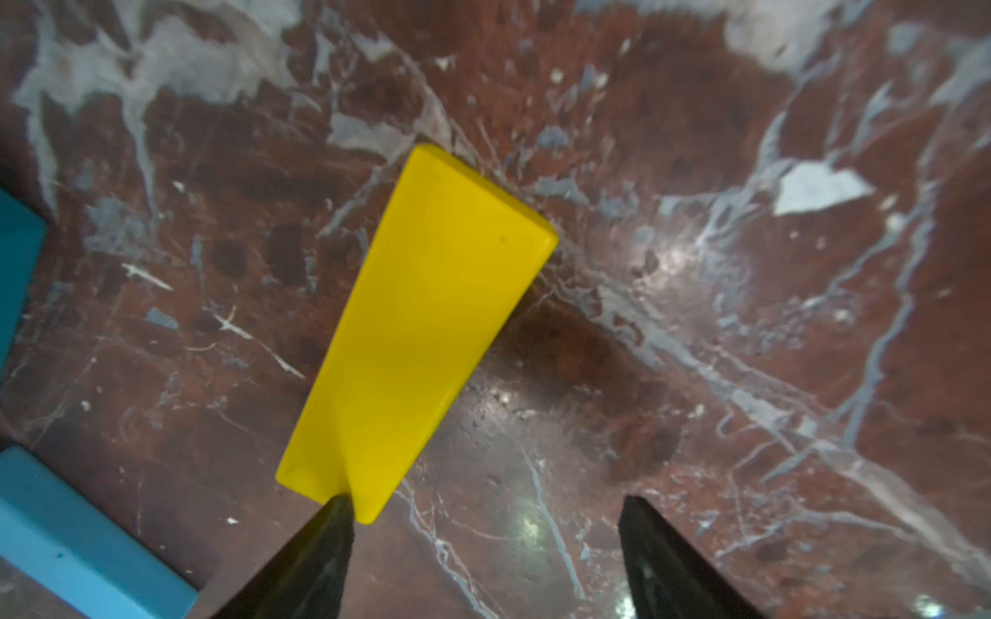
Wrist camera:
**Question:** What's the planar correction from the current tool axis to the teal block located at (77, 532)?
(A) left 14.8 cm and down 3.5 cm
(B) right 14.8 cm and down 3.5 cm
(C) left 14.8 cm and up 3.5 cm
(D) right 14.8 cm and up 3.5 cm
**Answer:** (A)

